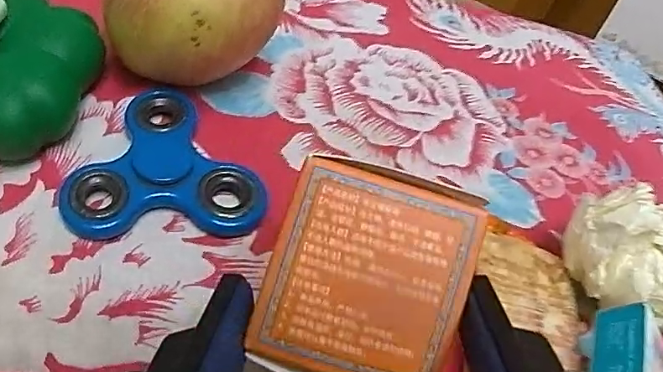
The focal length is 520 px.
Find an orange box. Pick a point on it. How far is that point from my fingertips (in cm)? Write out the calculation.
Where the fingertips would meet: pixel (359, 289), depth ≈ 13.1 cm
Orange box: pixel (368, 286), depth ≈ 10.8 cm
Ahead = object depth − fingertip depth = 10.8 − 13.1 = -2.3 cm
Right of the fingertips ≈ 0.2 cm
Down from the fingertips ≈ -0.7 cm
Straight-line distance = √(ahead² + right² + down²) = √((-2.3)² + 0.2² + (-0.7)²) = 2.4 cm
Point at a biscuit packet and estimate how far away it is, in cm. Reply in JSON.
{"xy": [524, 278], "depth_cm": 16.7}
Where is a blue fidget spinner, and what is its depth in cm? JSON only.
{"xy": [162, 178], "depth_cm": 16.5}
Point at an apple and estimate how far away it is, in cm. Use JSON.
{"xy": [193, 10], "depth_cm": 16.9}
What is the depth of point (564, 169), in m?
0.247
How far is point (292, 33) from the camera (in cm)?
26.0
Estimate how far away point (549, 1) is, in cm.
159.0
